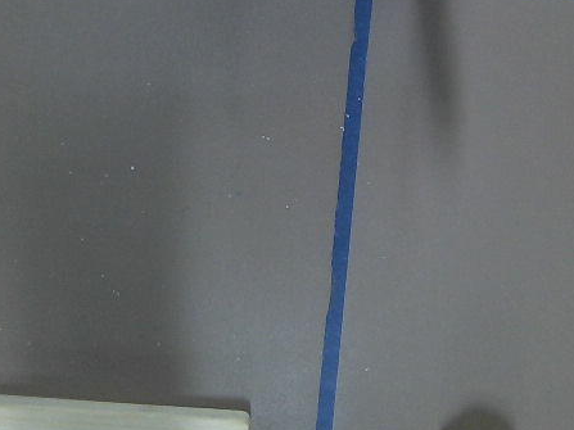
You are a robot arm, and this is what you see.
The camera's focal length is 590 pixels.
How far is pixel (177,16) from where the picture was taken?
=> 13.3 inches from the camera.
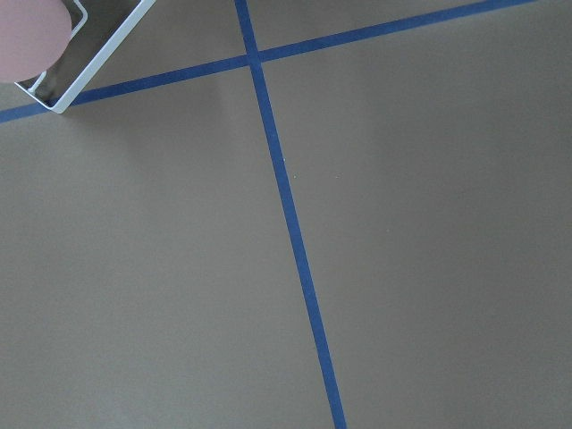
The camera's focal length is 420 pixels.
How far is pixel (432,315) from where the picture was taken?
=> 14.2 inches from the camera.
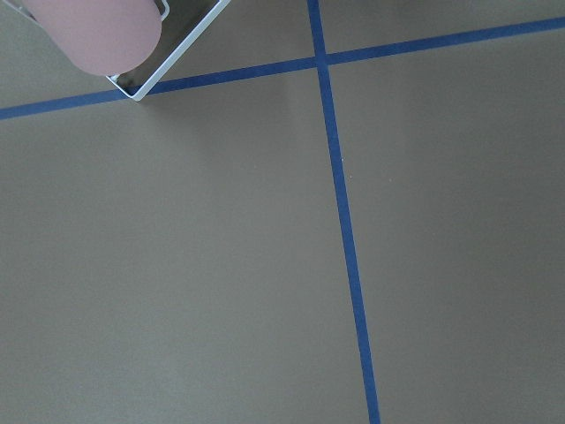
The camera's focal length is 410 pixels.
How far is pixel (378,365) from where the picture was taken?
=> 15.2 inches from the camera.
